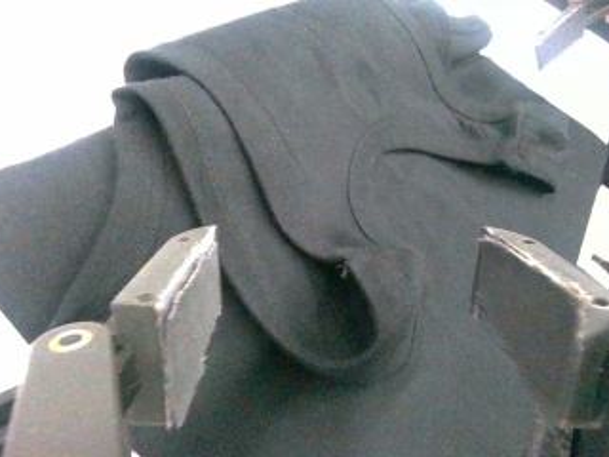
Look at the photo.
Q: Range to the folded black T-shirt at <337, 191>? (Unit: inches) A rough figure will do.
A: Its depth is about 8 inches.
Q: Could you estimate how far pixel <297, 126> is from the camera? (Unit: inches) A rough figure will do.
A: Pixel <297, 126> sits about 7 inches away.
Q: Estimate the distance from the camera to pixel <193, 158>. (Unit: inches) A rough figure will do.
A: Depth: 6 inches.
Q: From this vantage point, how far off is pixel <490, 176>? (Unit: inches) A rough figure will do.
A: The depth is 10 inches.
